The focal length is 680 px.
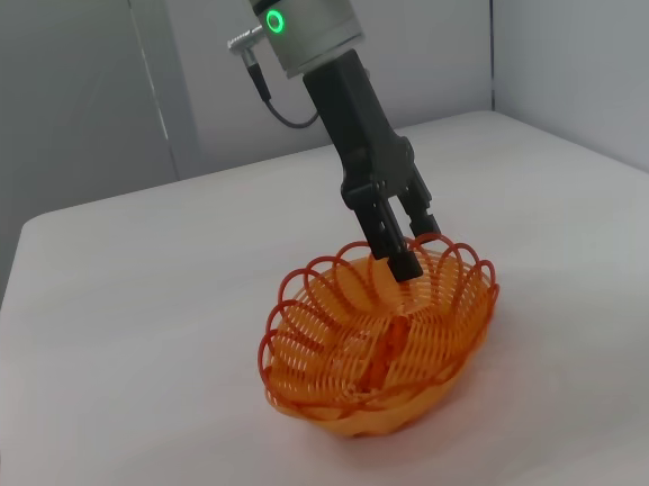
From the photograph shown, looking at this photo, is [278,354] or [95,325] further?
[95,325]

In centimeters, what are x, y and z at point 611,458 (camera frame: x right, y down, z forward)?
(14.2, 10.7, 33.7)

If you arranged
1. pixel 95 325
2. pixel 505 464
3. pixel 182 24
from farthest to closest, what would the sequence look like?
pixel 182 24, pixel 95 325, pixel 505 464

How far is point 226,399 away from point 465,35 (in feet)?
2.110

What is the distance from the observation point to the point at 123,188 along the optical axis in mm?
1092

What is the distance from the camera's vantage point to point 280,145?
90.2 centimetres

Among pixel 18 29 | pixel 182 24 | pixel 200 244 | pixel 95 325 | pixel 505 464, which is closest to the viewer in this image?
pixel 505 464

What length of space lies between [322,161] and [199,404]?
17.77 inches

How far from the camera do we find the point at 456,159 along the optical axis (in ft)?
2.498

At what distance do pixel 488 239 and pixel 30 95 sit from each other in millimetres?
725

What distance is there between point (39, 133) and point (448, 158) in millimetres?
614

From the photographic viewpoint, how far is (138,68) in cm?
102.1

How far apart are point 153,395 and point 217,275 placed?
0.161 metres

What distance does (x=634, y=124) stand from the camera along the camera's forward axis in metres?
0.659

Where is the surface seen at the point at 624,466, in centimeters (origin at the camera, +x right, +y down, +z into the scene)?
(14.6, 10.9, 33.1)

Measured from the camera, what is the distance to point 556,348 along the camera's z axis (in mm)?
424

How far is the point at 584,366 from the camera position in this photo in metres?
0.404

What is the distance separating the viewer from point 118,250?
670mm

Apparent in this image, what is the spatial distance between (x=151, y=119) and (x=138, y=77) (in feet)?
0.210

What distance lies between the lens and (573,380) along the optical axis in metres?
0.394

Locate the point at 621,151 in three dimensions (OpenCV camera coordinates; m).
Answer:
(0.298, -0.092, 0.687)

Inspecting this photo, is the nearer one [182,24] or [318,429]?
[318,429]

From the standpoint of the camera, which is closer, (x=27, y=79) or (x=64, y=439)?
(x=64, y=439)
